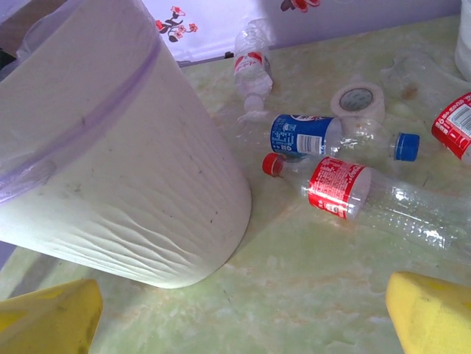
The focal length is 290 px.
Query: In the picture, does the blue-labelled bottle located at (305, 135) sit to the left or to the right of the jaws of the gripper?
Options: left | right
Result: right
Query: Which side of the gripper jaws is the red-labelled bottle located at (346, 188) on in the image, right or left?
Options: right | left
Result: right
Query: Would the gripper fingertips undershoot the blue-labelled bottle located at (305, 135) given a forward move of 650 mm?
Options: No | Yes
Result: No
